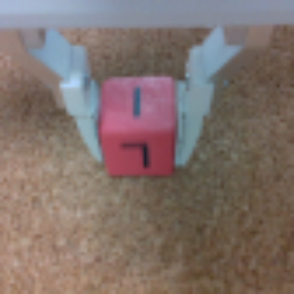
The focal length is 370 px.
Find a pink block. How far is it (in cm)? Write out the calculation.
Pixel: (138, 120)
Edges: (136, 78), (136, 173)
Span in the image = 173 − 78 = 95 px
Real span ≈ 4.6 cm
Distance = focal length × real span ÷ span in the image = 370 × 4.6 ÷ 95 = 17.9 cm
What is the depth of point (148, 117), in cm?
16.9
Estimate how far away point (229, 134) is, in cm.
19.7
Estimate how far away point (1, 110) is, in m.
0.234
